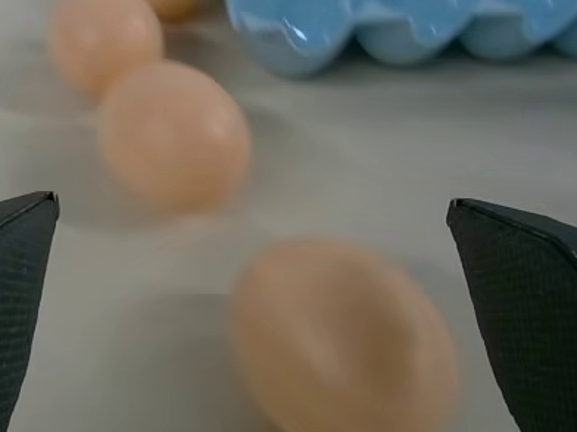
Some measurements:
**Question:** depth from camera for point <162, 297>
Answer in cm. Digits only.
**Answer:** 14.4

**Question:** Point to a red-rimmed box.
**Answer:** No red-rimmed box in this image

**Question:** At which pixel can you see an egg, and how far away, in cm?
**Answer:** <342, 348>, 10.8 cm

